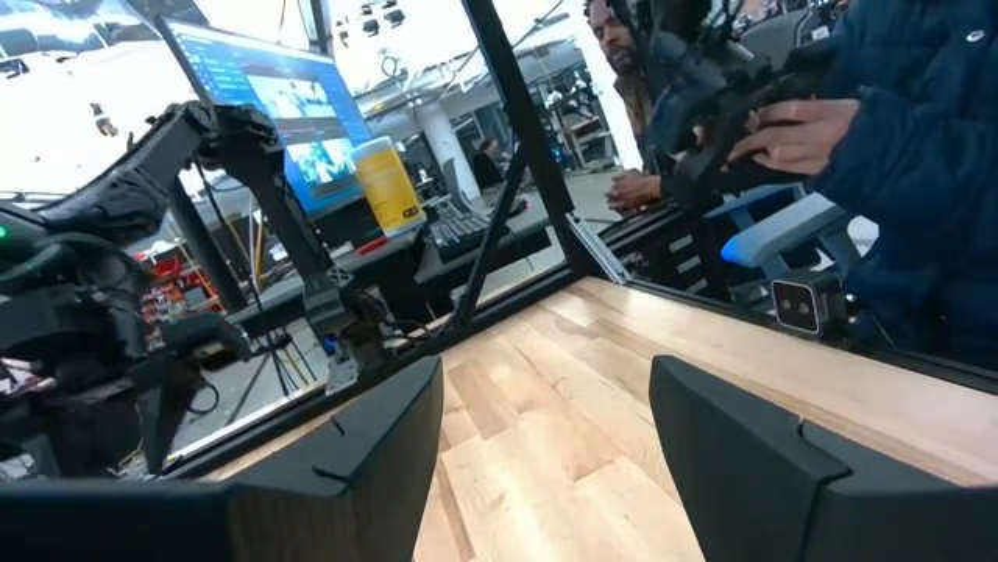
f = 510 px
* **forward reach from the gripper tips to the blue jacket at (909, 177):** 297 mm.
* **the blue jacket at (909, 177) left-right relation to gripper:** Right.
